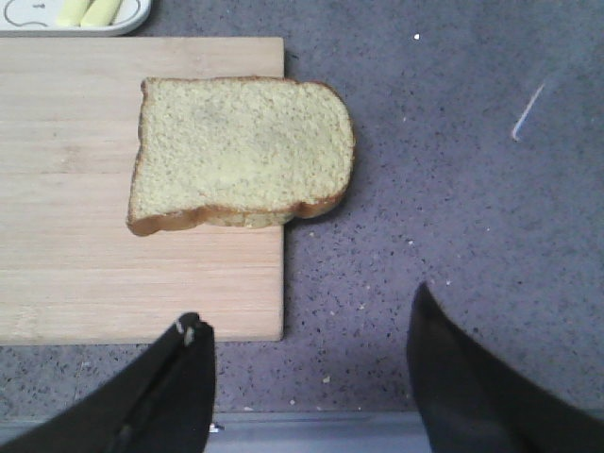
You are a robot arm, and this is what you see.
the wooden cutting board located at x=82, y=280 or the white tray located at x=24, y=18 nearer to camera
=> The wooden cutting board.
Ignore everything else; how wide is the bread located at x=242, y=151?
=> Roughly 13.9 centimetres.
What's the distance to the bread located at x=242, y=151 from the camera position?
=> Roughly 30.2 centimetres.
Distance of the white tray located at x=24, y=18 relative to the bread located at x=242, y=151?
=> Roughly 25.3 centimetres.
